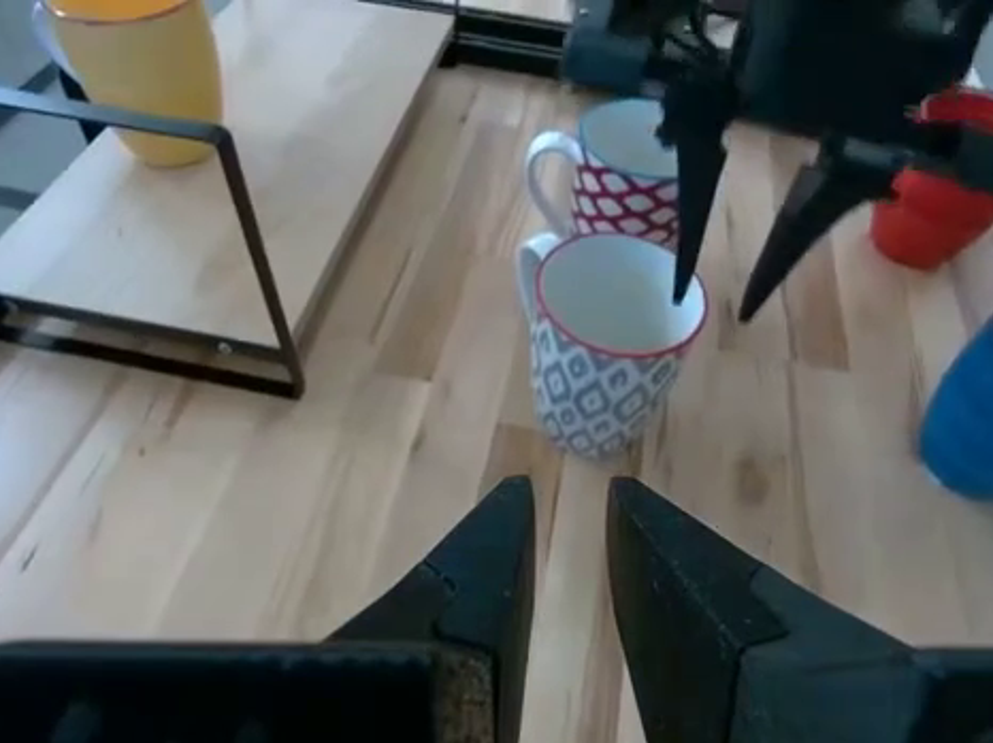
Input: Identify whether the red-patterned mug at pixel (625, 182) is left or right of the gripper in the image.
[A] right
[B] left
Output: [A] right
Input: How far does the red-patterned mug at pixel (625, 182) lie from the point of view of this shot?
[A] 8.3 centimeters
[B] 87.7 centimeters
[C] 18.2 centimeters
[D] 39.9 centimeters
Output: [D] 39.9 centimeters
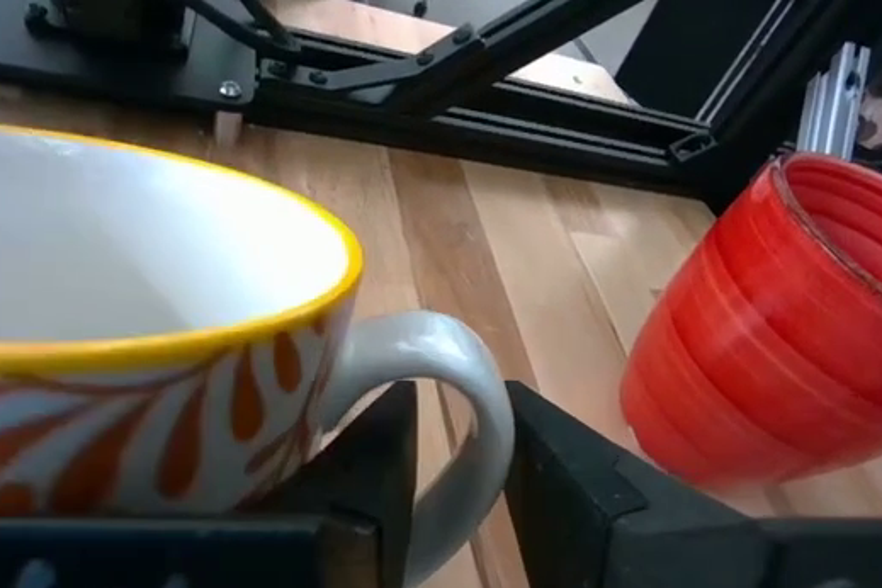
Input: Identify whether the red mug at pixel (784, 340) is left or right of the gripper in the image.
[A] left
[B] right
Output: [B] right
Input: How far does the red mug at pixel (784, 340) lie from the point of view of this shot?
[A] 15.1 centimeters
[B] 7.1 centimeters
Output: [A] 15.1 centimeters
